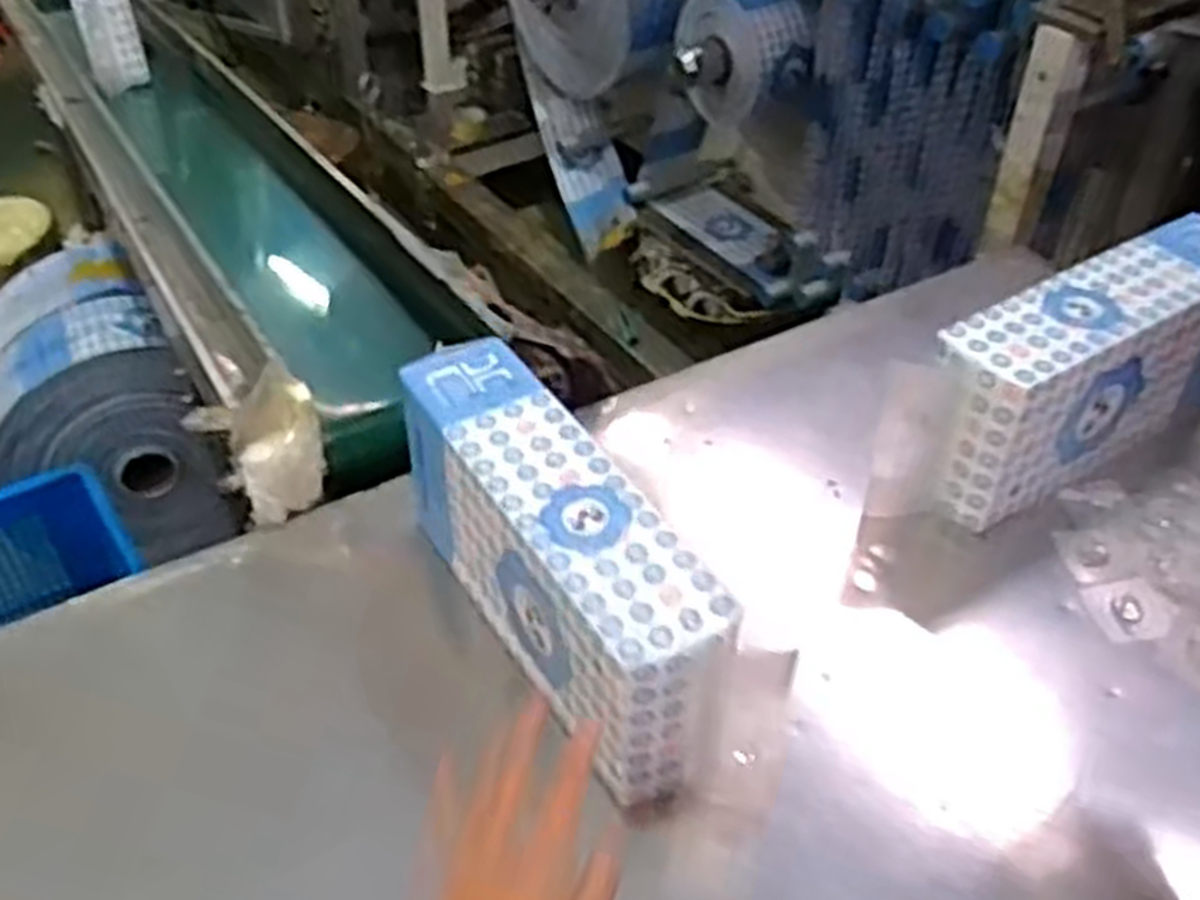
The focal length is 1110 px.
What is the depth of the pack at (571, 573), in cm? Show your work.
Endpoints: (408, 363), (702, 775)
Actual span ≈ 36.4 cm
Apparent span = √((702 − 408)² + (775 − 363)²) = 506 px
Distance = focal length × actual span / apparent span = 1110 × 36.4 / 506 = 79.8 cm
